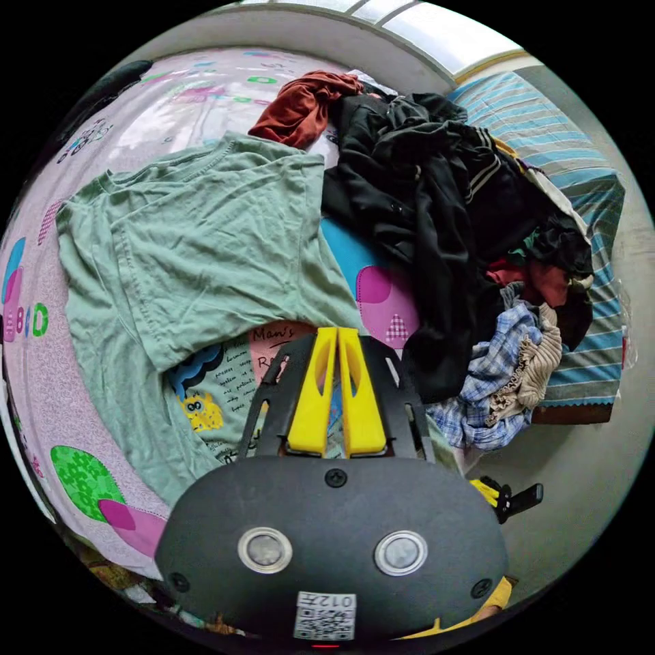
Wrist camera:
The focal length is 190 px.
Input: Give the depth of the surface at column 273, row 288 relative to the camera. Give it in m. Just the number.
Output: 0.19
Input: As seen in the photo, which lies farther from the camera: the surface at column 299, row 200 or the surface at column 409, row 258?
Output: surface at column 409, row 258
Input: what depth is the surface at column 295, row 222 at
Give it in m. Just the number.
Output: 0.20
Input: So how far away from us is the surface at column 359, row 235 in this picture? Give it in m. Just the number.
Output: 0.28
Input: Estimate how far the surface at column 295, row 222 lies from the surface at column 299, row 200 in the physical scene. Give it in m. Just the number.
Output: 0.03
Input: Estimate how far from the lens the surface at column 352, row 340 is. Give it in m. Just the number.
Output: 0.11
